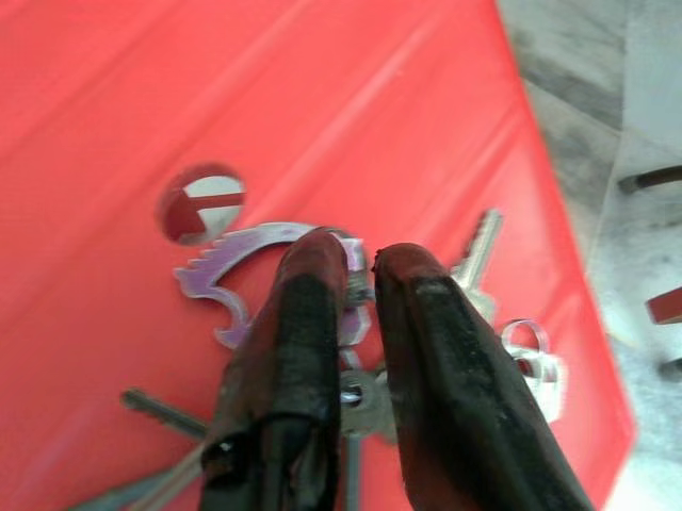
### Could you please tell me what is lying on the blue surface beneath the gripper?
The surface beneath the gripper is actually red, and there are keys and a purple metal piece lying on it.

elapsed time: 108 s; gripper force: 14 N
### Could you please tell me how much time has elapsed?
The elapsed time is 108 seconds.

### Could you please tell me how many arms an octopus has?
An octopus has eight arms.

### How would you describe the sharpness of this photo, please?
Somewhat blurry

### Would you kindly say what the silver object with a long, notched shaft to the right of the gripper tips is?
A key

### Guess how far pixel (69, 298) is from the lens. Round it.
12 centimetres.

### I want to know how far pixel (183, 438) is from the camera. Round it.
11 centimetres.

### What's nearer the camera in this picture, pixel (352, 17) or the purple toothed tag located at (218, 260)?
The purple toothed tag located at (218, 260).

